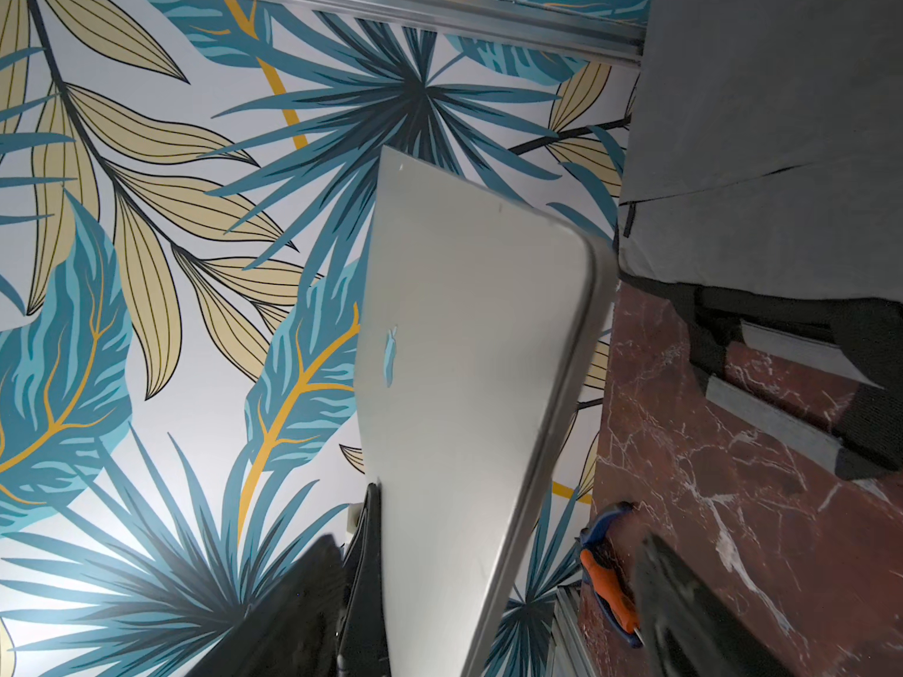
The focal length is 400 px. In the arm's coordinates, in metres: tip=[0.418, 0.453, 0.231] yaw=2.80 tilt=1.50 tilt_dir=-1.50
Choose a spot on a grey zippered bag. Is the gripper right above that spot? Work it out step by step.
Grey zippered bag: pixel (846, 134)
Spot straight below the gripper: (508, 556)
Offset right in the image ≈ 0.046 m
Offset up in the image ≈ 0.168 m
Image right, in the arm's axes = (cos(yaw), sin(yaw)) = (cos(2.80), sin(2.80)) = (-0.942, 0.335)
Image up, in the arm's axes = (-sin(yaw), cos(yaw)) = (-0.335, -0.942)
Move = offset right × image right + offset up × image up = 0.046 × (-0.942, 0.335) + 0.168 × (-0.335, -0.942) = (-0.100, -0.143) m
Target = tip + move = (0.418, 0.453) + (-0.100, -0.143) = (0.318, 0.310) m
Distance to move = √((-0.100)² + (-0.143)²) = 0.174 m
Lined up (within 0.02 m)? 0.174 ≥ 0.02, so no
